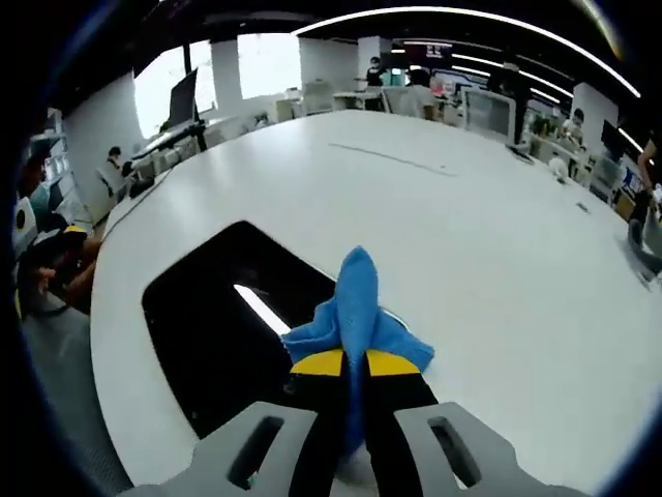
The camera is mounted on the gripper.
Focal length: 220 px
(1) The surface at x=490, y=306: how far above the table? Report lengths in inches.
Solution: The surface at x=490, y=306 is 0.0 inches above the table.
